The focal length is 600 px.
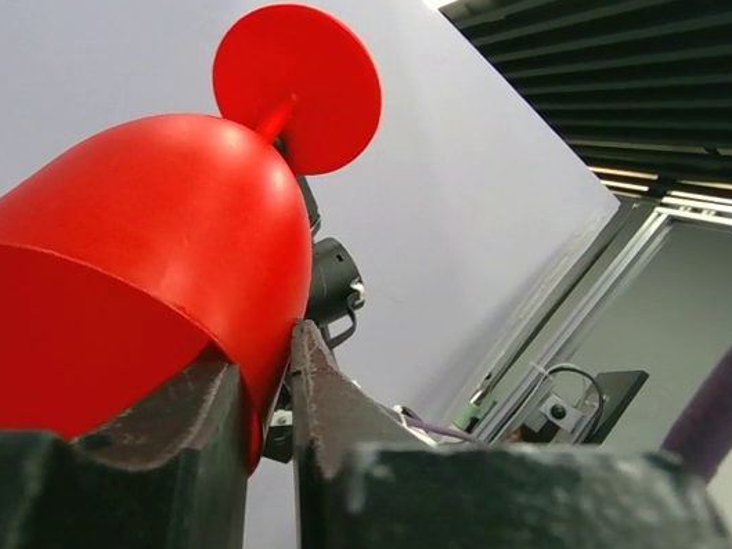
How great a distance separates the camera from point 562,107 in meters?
3.719

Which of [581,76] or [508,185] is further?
[581,76]

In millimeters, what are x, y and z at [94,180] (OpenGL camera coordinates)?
(-58, 20, -120)

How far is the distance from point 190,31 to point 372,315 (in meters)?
0.496

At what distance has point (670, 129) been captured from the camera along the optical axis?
3219 mm

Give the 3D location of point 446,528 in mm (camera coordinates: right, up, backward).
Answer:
(4, -13, -31)

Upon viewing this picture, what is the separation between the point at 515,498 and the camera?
0.033 m

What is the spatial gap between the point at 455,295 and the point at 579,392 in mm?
237

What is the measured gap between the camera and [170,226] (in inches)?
4.59

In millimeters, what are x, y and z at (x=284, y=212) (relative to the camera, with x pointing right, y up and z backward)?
(-20, 15, -146)

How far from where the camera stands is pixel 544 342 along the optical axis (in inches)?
39.93

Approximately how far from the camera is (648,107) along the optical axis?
314.3 centimetres

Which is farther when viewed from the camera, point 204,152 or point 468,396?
point 468,396

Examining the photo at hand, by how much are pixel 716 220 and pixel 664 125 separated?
2614mm

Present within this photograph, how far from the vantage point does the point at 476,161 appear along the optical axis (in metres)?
0.965

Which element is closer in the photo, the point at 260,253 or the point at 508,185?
the point at 260,253

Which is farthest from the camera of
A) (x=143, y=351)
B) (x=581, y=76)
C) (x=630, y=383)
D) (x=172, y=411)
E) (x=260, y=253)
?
(x=581, y=76)

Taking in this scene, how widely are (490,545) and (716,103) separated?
126.42 inches

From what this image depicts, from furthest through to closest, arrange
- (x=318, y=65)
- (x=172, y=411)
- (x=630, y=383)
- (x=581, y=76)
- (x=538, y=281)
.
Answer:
(x=581, y=76) → (x=538, y=281) → (x=630, y=383) → (x=318, y=65) → (x=172, y=411)

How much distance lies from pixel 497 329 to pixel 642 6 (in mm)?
2126

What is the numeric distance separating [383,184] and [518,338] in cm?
35.4

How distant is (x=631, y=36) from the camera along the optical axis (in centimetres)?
270.3

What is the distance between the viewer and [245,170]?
0.141 metres
